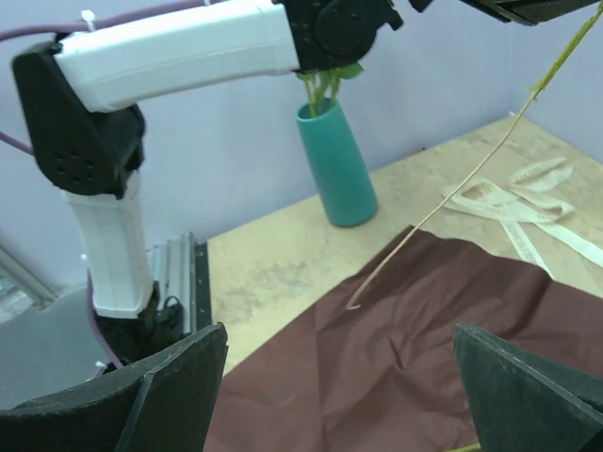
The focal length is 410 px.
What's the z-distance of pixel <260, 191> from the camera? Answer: 85.8 centimetres
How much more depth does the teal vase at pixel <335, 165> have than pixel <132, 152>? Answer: 23.9 centimetres
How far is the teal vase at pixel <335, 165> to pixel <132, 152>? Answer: 32.6 centimetres
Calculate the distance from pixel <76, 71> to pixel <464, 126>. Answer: 74.6 centimetres
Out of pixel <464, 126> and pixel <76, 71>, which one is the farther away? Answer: pixel <464, 126>
